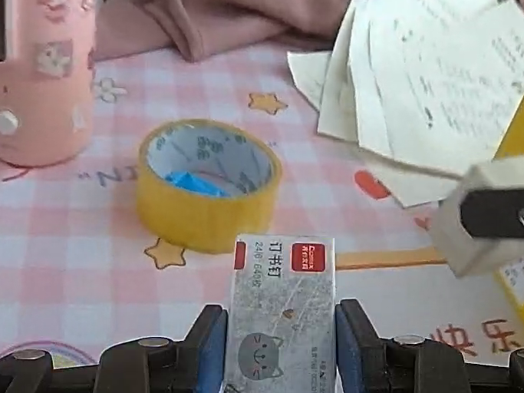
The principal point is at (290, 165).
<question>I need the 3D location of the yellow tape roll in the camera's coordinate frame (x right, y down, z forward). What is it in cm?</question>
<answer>(-4.0, -1.3, 39.9)</answer>
